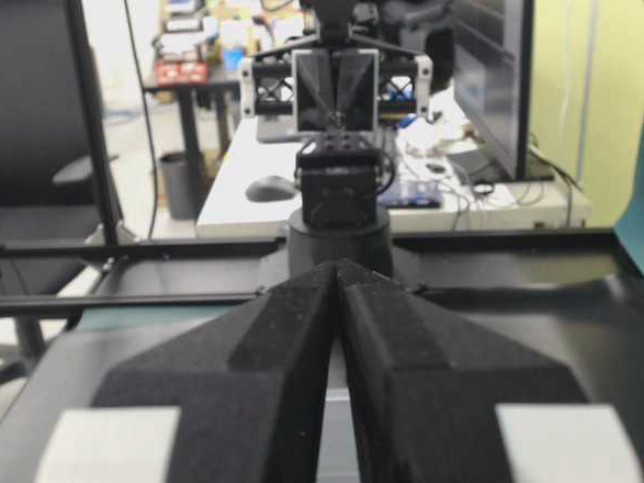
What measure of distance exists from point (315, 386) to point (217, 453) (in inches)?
1.84

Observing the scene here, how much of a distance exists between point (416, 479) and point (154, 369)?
3.4 centimetres

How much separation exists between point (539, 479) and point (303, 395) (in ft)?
0.14

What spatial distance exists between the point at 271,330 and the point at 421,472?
0.04 m

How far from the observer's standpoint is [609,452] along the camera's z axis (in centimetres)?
6.7

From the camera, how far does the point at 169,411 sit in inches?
3.08

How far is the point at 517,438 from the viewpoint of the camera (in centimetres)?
7.2

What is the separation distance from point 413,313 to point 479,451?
0.04 metres

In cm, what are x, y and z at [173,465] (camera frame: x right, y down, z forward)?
(-1.5, 2.2, 7.0)

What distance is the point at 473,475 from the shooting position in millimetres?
67

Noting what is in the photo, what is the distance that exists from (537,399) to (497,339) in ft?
0.06

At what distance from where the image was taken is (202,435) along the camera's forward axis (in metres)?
0.08

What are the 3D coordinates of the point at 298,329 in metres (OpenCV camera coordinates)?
(-0.003, 0.013, 0.104)

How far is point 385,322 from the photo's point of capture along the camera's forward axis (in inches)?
4.00

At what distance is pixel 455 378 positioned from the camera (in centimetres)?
8.3

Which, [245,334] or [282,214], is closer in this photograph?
[245,334]

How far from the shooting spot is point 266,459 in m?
0.07

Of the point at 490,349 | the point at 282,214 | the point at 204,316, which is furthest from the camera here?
the point at 282,214

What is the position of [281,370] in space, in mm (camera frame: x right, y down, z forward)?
(-5, 16, 88)

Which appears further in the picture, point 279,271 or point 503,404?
point 279,271

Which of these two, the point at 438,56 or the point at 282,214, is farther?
the point at 438,56

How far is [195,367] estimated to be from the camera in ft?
0.28

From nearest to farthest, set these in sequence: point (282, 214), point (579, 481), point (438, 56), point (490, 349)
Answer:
point (579, 481), point (490, 349), point (282, 214), point (438, 56)
